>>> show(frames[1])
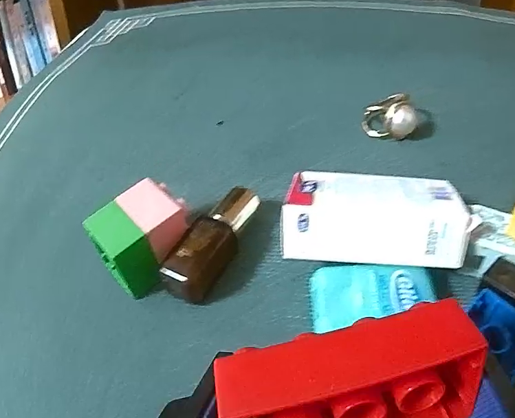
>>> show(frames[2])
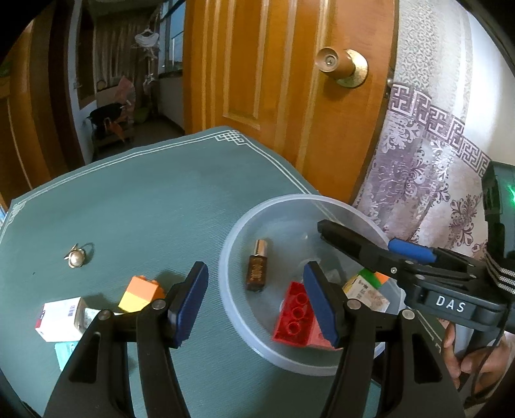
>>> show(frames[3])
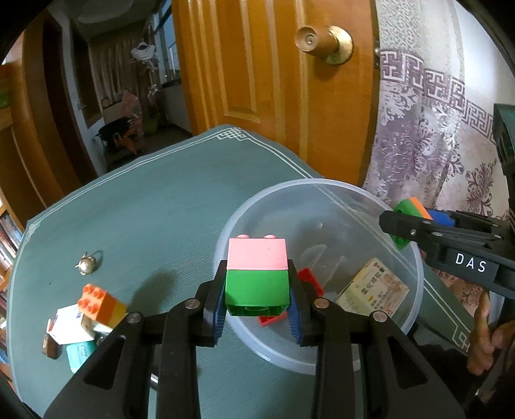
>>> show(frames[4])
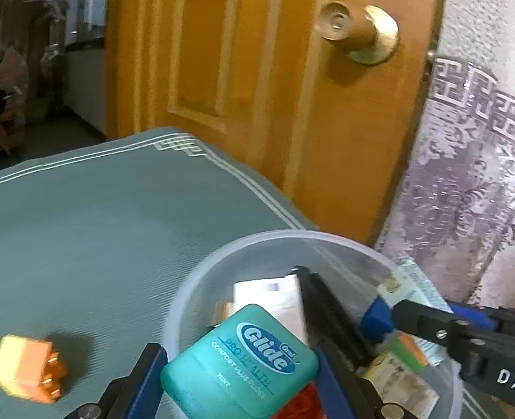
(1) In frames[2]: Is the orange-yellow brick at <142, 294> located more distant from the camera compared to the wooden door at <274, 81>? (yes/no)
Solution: No
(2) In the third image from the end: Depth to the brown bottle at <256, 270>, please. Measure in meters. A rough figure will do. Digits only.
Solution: 0.20
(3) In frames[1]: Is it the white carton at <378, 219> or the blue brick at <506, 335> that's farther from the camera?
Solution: white carton
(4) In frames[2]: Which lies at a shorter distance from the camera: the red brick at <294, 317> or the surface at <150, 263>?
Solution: red brick at <294, 317>
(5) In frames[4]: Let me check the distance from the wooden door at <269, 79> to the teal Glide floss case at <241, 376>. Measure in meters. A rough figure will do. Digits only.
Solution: 0.41
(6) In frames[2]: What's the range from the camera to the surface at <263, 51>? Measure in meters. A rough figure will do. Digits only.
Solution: 0.35
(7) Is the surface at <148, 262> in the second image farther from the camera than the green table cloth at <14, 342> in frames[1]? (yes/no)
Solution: Yes
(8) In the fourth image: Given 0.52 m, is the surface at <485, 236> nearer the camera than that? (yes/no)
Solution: Yes
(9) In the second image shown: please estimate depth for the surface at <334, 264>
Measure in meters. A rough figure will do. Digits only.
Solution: 0.23
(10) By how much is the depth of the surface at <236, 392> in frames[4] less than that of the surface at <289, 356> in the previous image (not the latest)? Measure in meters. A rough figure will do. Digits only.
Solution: 0.03
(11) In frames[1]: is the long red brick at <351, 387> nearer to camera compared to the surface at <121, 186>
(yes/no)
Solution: Yes
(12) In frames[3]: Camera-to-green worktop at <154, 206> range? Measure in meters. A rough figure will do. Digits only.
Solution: 0.30
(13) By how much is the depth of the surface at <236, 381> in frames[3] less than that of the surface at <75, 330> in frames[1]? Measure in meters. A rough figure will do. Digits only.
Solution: 0.05
